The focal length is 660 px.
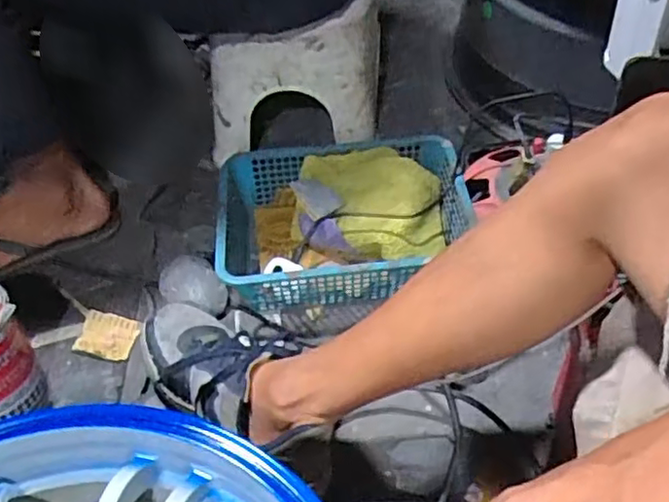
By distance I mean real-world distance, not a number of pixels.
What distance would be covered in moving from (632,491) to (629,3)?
46.0 centimetres

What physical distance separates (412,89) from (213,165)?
33.6 centimetres

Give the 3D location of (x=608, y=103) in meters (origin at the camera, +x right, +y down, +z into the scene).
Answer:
(0.360, -0.194, 0.872)

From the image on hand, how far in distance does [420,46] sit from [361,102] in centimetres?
26.5

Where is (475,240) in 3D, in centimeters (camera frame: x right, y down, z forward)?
(11.1, -0.8, 52.4)

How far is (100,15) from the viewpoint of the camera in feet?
2.520

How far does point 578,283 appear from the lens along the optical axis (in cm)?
48.3

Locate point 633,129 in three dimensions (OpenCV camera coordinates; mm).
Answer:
(204, -83, 452)

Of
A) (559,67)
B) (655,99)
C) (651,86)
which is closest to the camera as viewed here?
(655,99)

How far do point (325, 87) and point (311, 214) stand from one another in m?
0.177

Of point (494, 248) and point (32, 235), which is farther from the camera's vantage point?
point (32, 235)

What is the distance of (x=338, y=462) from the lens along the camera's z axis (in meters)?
0.672

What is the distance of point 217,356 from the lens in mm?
644

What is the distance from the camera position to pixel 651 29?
1.822 ft

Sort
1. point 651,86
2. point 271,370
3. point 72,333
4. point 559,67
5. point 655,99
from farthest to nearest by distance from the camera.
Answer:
point 559,67 > point 72,333 > point 271,370 > point 651,86 > point 655,99

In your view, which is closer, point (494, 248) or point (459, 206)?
point (494, 248)

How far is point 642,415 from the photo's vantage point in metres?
0.495

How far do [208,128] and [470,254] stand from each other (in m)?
0.514

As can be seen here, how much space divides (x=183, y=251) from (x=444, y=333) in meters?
0.398

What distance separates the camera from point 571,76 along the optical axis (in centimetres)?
87.0

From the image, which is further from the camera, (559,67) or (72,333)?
(559,67)

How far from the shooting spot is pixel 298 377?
590mm

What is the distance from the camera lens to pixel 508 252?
1.618 feet
